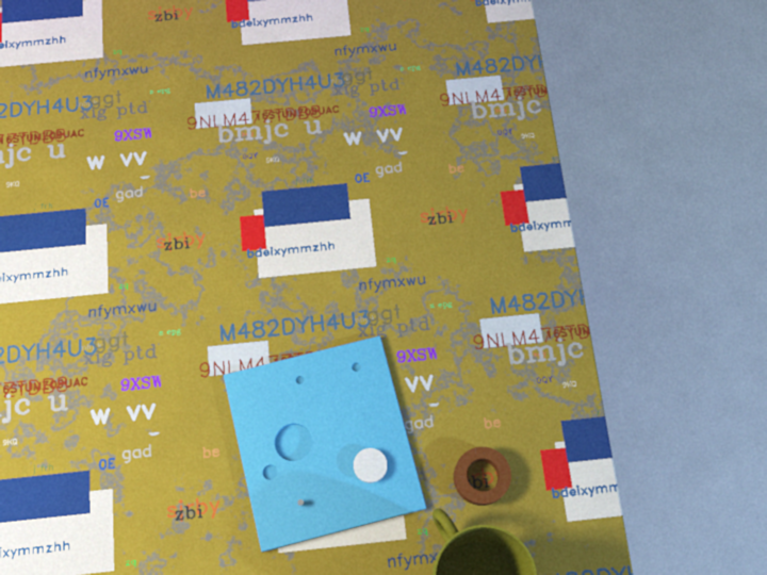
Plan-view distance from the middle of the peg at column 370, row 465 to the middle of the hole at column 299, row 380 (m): 0.112 meters
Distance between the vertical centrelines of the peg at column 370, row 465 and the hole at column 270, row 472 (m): 0.098 meters
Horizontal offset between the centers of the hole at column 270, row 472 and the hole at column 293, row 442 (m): 0.037 meters
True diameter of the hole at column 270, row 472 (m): 0.015 meters
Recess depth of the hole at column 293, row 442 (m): 0.007 meters
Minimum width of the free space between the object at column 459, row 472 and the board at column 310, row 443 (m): 0.033 meters
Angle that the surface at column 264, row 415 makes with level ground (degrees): 0°
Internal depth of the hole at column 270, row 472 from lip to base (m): 0.005 meters
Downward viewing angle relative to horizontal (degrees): 72°
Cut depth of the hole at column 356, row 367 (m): 0.004 meters
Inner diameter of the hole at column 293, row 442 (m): 0.038 meters
